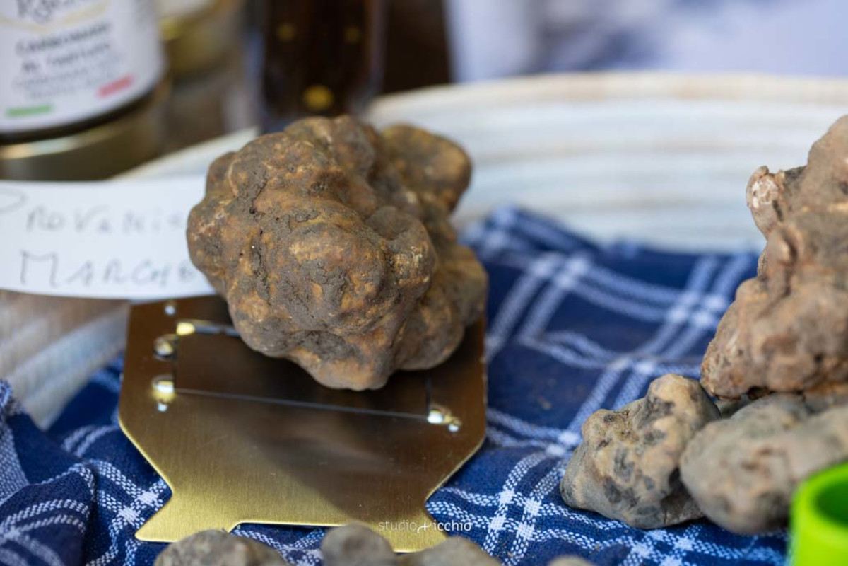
I'm checking: the truffle at (340, 249) further than 200 millimeters from the camera?
Yes.
I need the depth offset of the spot at pixel (674, 260) relative to the spot at pixel (45, 330), please.
~68 millimeters.
At what distance from the camera does the spot at pixel (305, 285) appear?
~357 millimeters.
Find the depth of the spot at pixel (46, 136).
~464 millimeters.
How far is the truffle at (340, 249) located from the spot at pixel (45, 330)?
~123 millimeters.
Give an estimate of the distance between the spot at pixel (674, 260) and the spot at pixel (46, 136).
~205 millimeters.
